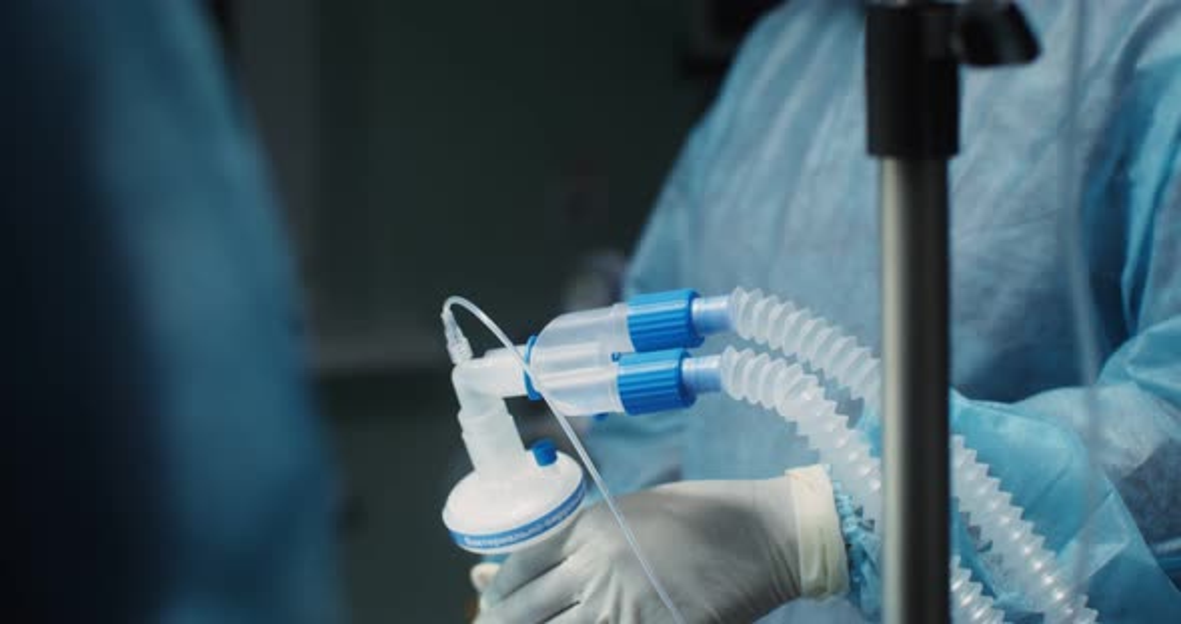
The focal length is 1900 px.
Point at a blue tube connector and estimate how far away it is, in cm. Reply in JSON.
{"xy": [675, 319], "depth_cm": 84.9}
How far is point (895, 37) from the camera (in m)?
0.726
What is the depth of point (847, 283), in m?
1.100
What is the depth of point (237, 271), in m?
0.689
